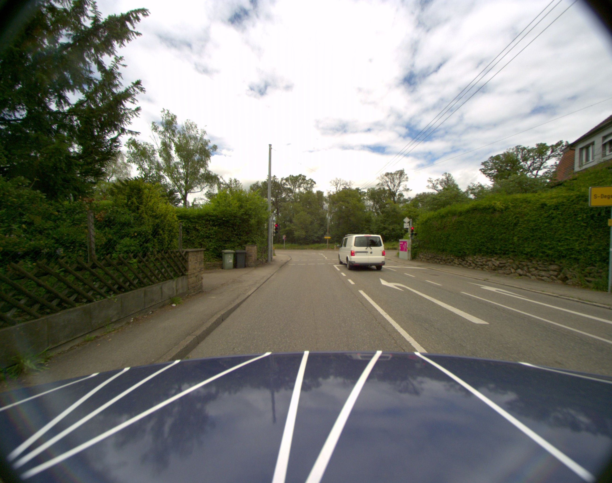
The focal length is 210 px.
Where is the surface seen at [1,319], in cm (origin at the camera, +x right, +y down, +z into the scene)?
(-375, 93, 264)

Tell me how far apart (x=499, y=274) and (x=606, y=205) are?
5.03 meters

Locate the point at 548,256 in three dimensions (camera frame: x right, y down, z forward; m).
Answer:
(9.37, 0.47, 8.35)

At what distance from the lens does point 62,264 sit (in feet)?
12.7

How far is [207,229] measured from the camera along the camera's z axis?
11474mm

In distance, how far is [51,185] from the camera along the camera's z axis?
4007 millimetres

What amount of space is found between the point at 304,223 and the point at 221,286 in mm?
44094

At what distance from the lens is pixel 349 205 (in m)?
45.7

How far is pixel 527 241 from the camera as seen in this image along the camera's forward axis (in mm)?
9126

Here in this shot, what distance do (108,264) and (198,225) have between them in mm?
7706

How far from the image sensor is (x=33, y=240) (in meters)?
3.29

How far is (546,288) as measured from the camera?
7.91 metres

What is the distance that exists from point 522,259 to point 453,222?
4.35 m

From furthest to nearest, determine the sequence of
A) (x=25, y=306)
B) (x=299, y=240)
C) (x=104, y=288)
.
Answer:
1. (x=299, y=240)
2. (x=104, y=288)
3. (x=25, y=306)

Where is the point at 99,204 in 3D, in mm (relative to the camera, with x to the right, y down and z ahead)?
(-4419, -834, 4582)

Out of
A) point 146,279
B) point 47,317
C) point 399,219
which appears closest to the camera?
point 47,317

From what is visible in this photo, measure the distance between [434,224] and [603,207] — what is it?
8.78 m

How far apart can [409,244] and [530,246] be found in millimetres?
10807

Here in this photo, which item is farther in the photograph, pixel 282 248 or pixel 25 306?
pixel 282 248

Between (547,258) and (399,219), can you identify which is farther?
(399,219)

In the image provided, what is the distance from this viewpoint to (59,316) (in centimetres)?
277

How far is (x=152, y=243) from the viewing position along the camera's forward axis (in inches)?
213

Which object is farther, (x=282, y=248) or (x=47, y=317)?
(x=282, y=248)
